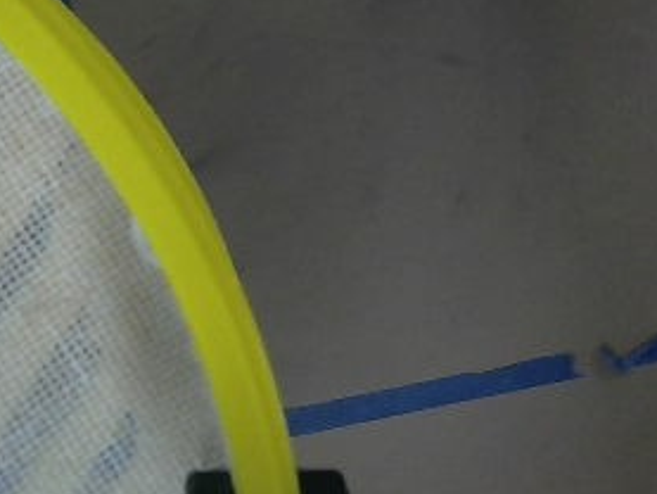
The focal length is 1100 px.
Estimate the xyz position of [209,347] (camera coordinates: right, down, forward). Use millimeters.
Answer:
(-14, 12, 129)

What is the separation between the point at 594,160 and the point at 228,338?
0.291 m

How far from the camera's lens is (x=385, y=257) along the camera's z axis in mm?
389

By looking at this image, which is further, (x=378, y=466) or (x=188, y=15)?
(x=378, y=466)

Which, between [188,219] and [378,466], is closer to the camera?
[188,219]

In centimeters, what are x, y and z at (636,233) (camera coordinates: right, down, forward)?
(10.8, -0.5, 40.5)

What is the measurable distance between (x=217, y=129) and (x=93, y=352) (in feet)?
0.730

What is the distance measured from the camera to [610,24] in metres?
0.390

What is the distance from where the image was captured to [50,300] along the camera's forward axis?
15.3 centimetres

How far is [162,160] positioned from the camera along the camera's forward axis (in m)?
0.129

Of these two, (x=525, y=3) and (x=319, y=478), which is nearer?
(x=319, y=478)

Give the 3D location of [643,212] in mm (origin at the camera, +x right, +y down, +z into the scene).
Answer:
(110, -13, 404)

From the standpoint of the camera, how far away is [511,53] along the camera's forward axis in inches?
15.17

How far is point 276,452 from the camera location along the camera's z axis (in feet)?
0.434

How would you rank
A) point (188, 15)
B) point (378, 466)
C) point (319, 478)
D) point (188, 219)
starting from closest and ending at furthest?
point (188, 219), point (319, 478), point (188, 15), point (378, 466)

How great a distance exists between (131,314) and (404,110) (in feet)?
0.792

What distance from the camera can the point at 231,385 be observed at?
5.10 inches

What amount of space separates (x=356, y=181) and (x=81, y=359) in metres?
0.235

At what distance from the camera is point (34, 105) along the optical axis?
14.5 cm

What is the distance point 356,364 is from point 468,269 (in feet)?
0.168

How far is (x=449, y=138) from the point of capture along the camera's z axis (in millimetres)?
386

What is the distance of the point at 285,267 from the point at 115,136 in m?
0.260

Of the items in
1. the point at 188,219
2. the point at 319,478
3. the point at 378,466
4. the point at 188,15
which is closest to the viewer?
the point at 188,219
